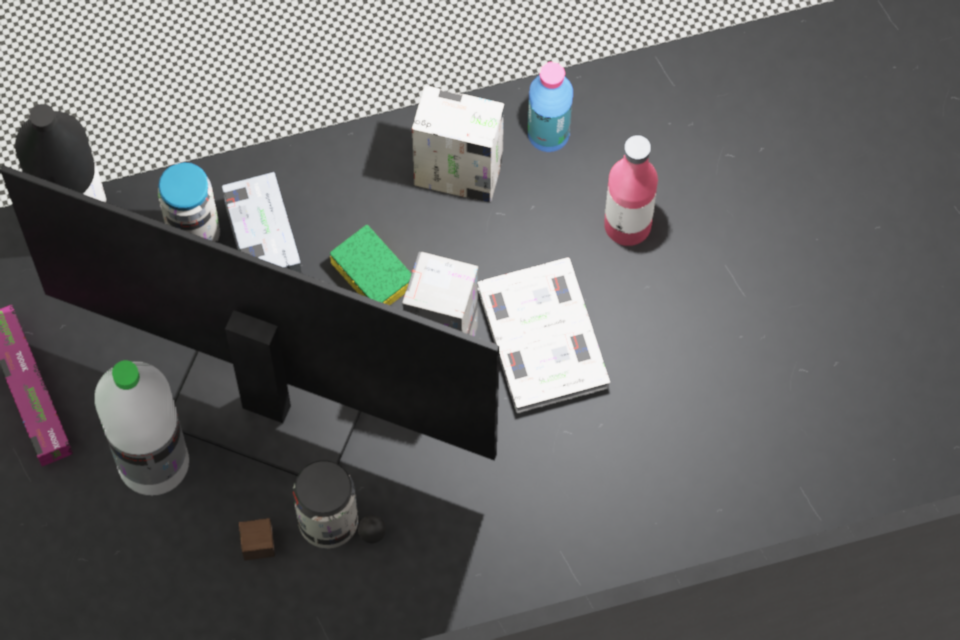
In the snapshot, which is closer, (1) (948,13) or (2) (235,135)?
(1) (948,13)

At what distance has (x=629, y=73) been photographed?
146.13 inches

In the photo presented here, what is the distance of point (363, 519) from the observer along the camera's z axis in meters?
3.46

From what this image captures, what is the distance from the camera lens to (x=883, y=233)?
3.63 meters

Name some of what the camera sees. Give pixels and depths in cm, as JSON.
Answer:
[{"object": "bottle", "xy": [631, 195], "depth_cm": 348.5}]

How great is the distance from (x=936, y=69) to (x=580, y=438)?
2.284 ft

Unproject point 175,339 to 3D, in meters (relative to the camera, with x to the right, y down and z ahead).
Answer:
(-0.372, 0.024, 3.469)

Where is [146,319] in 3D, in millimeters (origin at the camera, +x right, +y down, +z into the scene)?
(-404, -1, 3442)

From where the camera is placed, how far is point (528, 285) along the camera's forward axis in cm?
357.7

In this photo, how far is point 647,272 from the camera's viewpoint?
3608 mm

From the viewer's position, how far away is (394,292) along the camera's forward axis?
140.26 inches

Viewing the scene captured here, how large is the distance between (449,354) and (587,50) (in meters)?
1.66

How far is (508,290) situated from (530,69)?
1202 millimetres

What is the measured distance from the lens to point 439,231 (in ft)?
11.90

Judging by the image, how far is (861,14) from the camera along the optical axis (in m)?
3.75

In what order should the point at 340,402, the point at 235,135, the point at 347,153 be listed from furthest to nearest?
1. the point at 235,135
2. the point at 347,153
3. the point at 340,402

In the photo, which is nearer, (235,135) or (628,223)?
(628,223)

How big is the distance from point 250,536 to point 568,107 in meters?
0.67
